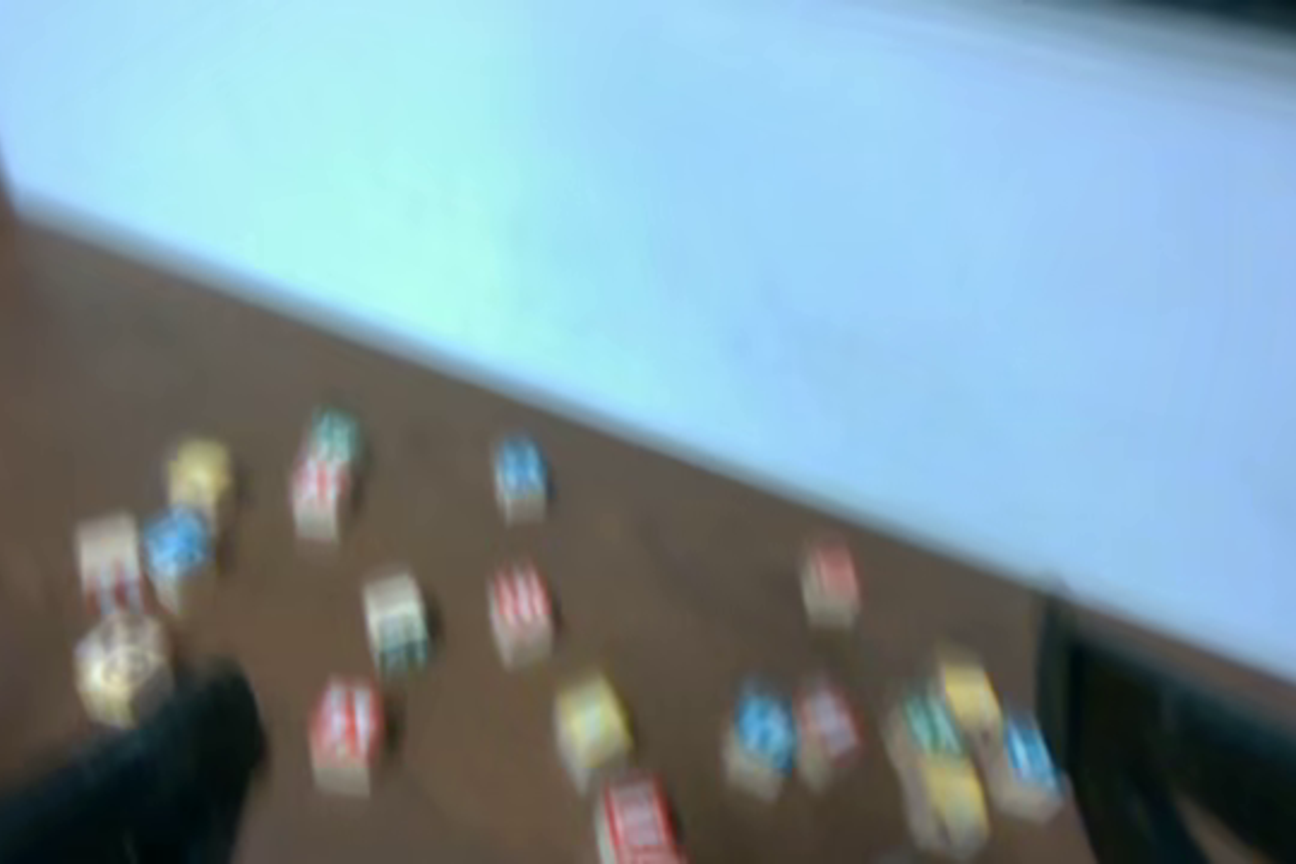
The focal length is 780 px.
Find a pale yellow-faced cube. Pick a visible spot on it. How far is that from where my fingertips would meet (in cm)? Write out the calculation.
Where the fingertips would meet: pixel (629, 713), depth ≈ 9.5 cm
Pale yellow-faced cube: pixel (586, 711), depth ≈ 42.6 cm
Ahead = object depth − fingertip depth = 42.6 − 9.5 = 33.1 cm
Right of the fingertips ≈ -2.4 cm
Down from the fingertips ≈ 12.1 cm
Distance = √(ahead² + right² + down²) = √(33.1² + (-2.4)² + 12.1²) = 35.3 cm
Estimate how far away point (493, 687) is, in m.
0.463
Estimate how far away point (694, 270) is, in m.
0.590
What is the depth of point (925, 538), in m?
0.632
